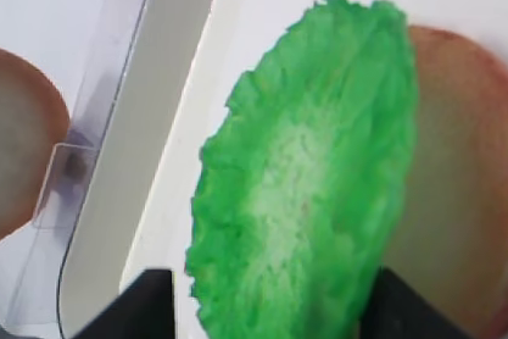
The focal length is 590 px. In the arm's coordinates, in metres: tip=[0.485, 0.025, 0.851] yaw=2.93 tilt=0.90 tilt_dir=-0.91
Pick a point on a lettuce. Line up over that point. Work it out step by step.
Lettuce: pixel (296, 216)
Where the gripper would land: (265, 306)
Gap right in the picture ~ 0.008 m
Gap up in the picture ~ 0.018 m
Picture right, in the arm's axes = (cos(yaw), sin(yaw)) = (cos(2.93), sin(2.93)) = (-0.978, 0.210)
Picture up, in the arm's axes = (-sin(yaw), cos(yaw)) = (-0.210, -0.978)
Move = gap right * picture right + gap up * picture up = 0.008 * (-0.978, 0.210) + 0.018 * (-0.210, -0.978) = (-0.012, -0.016) m
Target = tip + move = (0.485, 0.025) + (-0.012, -0.016) = (0.473, 0.009) m
Distance to move = sqrt((-0.012)**2 + (-0.016)**2) = 0.02000 m
Already lined up (within 0.02 m)? 0.02000 >= 0.02, so no
